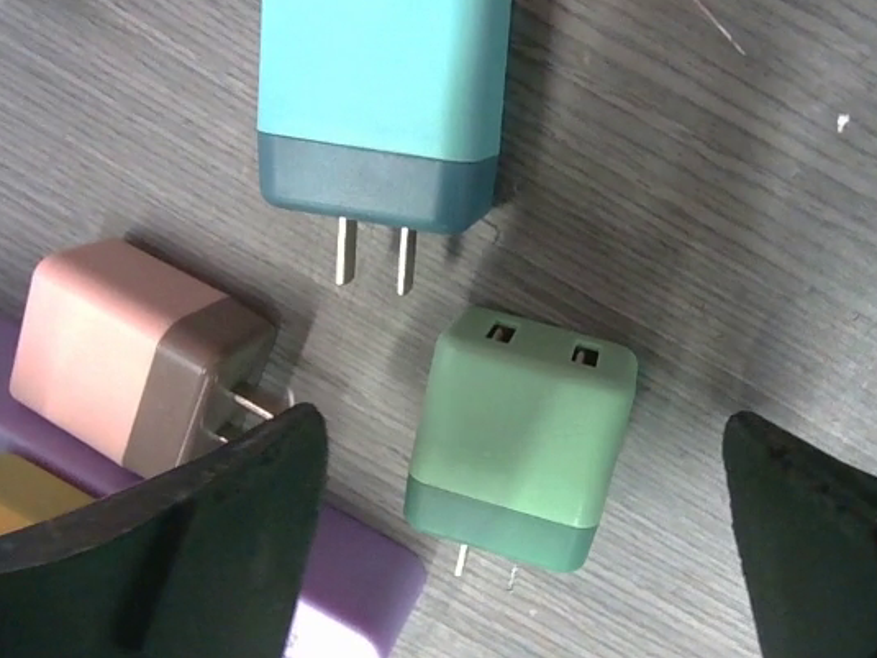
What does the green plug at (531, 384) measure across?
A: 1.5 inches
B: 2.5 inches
A
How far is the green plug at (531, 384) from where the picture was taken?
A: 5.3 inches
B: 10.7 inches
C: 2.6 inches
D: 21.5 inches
A
